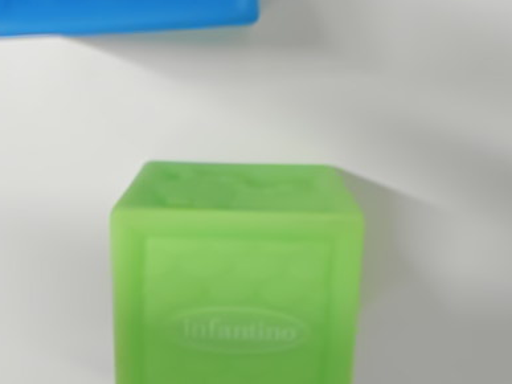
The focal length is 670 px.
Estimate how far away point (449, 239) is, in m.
0.197
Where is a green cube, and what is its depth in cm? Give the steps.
Location: (237, 256)
Edges: (114, 297), (357, 302)
Apparent size = sqrt((357 - 114)^2 + (302 - 297)^2) = 243 px
Physical size ≈ 5.3 cm
Distance = focal length * physical size / apparent size = 670 * 5.3 / 243 = 14.6 cm
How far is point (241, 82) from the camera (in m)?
0.184
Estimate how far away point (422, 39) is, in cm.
18.1
